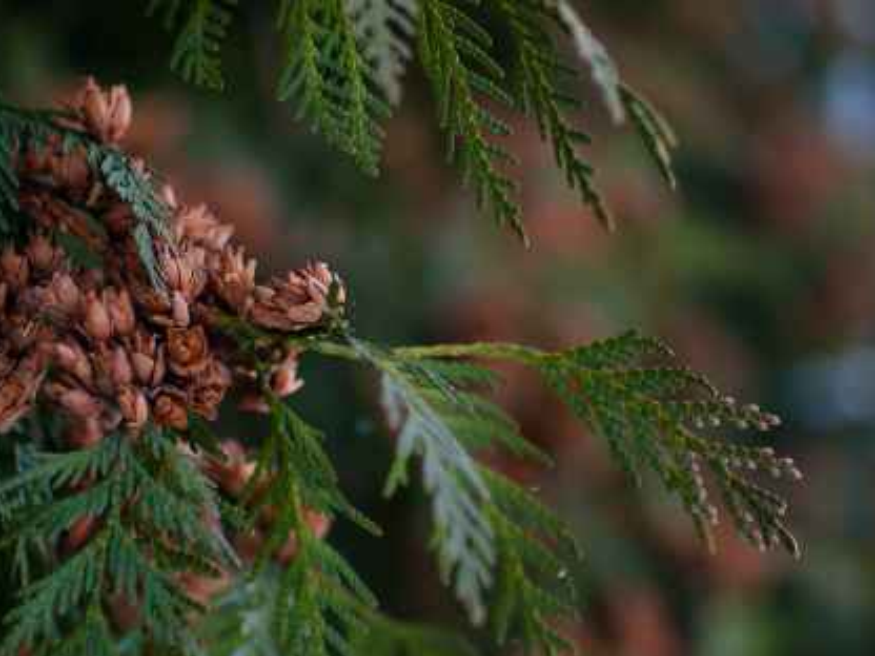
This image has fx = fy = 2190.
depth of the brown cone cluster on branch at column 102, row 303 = 41.7 cm
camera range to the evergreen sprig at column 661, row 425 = 43.3 cm
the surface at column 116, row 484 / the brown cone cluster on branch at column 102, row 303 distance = 3.5 cm
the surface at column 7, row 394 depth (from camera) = 42.0 cm
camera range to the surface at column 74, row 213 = 46.1 cm
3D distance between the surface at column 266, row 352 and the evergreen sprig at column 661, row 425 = 7.9 cm
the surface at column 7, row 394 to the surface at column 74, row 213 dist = 5.7 cm
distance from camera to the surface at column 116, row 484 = 41.8 cm
